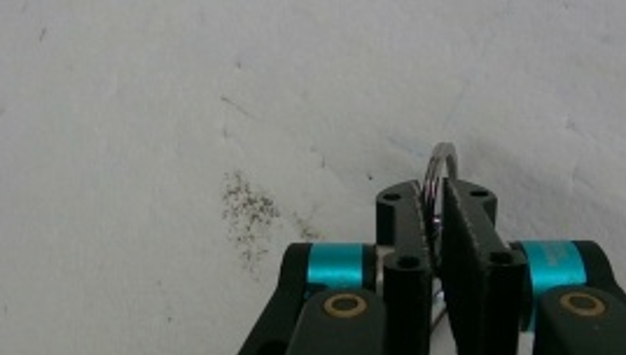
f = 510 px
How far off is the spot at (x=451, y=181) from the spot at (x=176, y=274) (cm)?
About 9.3 centimeters.
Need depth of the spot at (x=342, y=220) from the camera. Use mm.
About 136 millimeters.
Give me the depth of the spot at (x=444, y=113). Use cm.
About 12.6 centimeters.
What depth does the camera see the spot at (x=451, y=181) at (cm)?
About 10.8 centimeters.
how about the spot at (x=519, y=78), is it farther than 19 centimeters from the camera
No.
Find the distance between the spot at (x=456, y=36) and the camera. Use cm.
About 12.6 centimeters.
